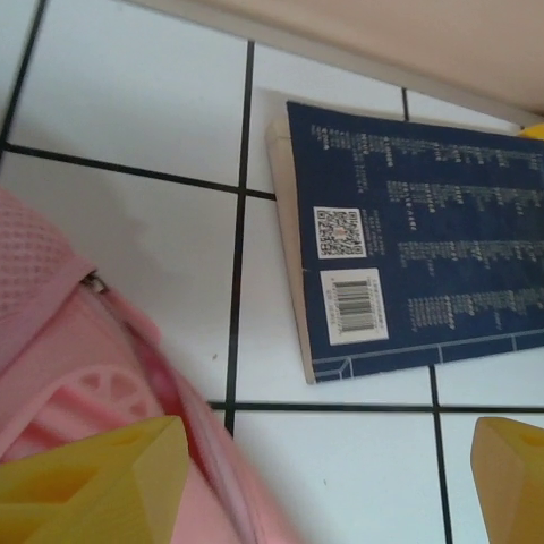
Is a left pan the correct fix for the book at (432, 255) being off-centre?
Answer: no
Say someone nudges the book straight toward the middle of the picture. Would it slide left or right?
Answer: left
